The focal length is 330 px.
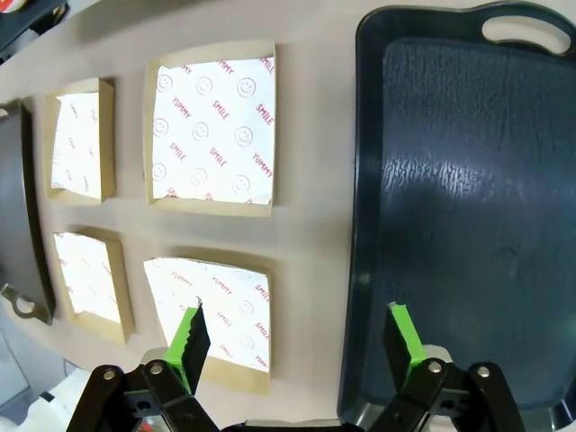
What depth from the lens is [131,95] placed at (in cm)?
31.0

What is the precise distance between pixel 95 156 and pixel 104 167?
4.7 cm

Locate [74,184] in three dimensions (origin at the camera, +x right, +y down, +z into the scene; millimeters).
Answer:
(-286, -51, 369)

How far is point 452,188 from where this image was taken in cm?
23.4

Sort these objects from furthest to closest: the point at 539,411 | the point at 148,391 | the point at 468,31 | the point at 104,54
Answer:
the point at 104,54 > the point at 539,411 > the point at 468,31 > the point at 148,391

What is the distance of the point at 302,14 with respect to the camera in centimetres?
24.1

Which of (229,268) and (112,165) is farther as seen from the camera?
(112,165)

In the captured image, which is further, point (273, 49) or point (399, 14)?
point (273, 49)

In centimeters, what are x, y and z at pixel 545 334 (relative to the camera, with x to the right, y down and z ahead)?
(24.5, 10.6, 22.9)

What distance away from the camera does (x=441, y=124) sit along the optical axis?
227 mm

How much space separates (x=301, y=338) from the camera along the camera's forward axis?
1.027ft

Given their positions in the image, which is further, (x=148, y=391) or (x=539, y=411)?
(x=539, y=411)

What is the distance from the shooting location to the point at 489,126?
0.703ft

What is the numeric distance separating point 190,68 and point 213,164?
0.320 feet

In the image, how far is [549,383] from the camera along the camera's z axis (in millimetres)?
236

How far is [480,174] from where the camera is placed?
0.23 meters

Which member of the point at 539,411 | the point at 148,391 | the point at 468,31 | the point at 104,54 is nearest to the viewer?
the point at 148,391

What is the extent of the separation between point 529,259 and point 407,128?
0.506 ft

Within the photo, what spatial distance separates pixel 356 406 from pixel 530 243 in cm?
23.1

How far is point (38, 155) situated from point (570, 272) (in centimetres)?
67.6

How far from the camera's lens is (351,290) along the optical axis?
256 millimetres

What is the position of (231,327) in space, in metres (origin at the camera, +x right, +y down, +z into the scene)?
(-0.061, 0.112, 0.335)

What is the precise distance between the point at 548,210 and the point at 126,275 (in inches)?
17.91
